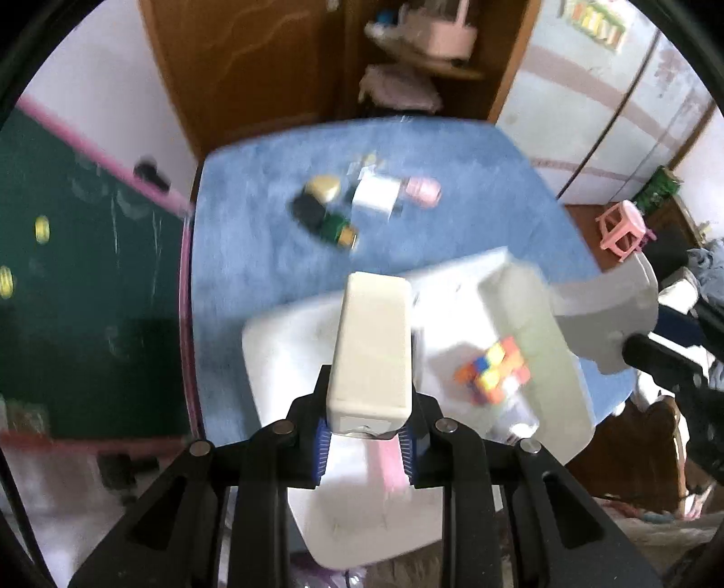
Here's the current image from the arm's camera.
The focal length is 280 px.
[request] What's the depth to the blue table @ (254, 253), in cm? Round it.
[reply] 35 cm
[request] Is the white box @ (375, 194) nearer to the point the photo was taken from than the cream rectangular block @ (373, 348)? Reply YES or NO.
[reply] NO
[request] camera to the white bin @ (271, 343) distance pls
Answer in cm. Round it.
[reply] 27 cm
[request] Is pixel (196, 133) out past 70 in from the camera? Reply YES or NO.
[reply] NO
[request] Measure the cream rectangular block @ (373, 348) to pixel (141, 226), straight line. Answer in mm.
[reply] 543 mm
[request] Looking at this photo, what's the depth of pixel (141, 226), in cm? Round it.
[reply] 39 cm
